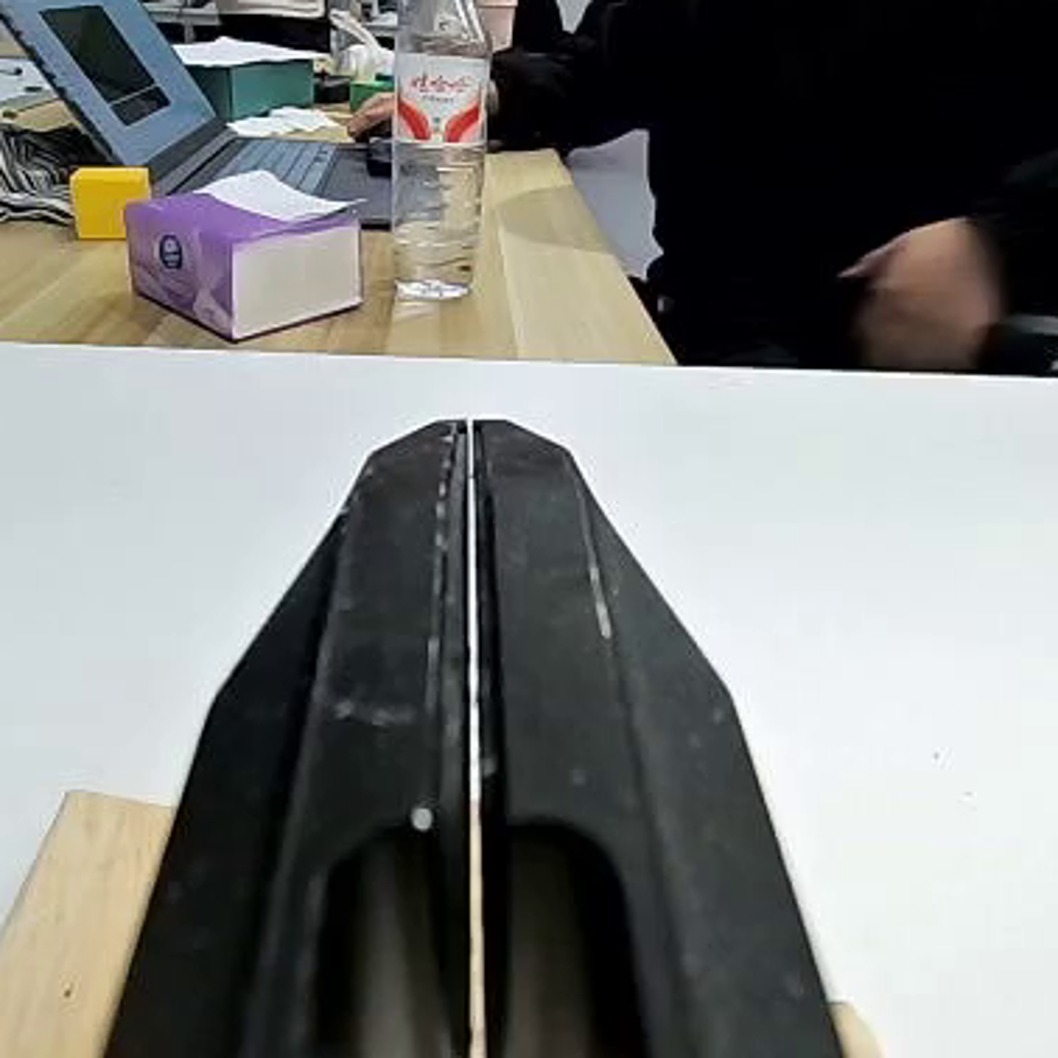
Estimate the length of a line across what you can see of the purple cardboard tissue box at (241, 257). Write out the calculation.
Real span ≈ 15.4 cm
Endpoints: (134, 284), (359, 228)
Span in pixels = √((359 - 134)² + (284 - 228)²) = 232 px
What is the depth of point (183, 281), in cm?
51.4
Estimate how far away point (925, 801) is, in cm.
23.4
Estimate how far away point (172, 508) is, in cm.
33.1
